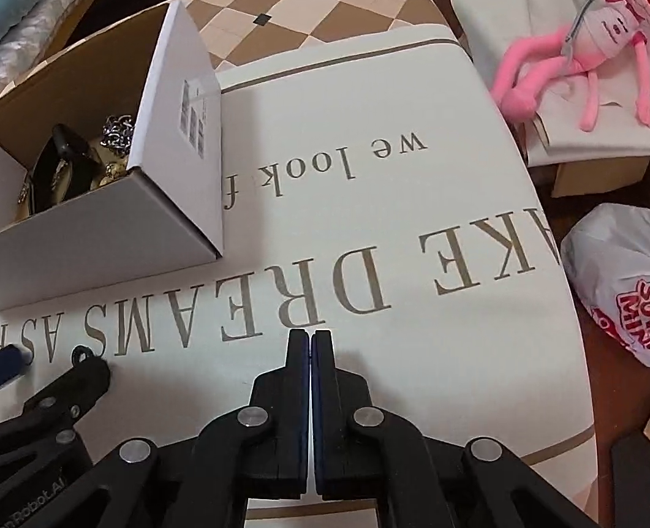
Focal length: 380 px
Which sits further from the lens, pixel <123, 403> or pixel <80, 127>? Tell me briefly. Looks like pixel <80, 127>.
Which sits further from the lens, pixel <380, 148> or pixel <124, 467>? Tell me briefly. Looks like pixel <380, 148>.
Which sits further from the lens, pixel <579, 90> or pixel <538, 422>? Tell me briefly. Looks like pixel <579, 90>.
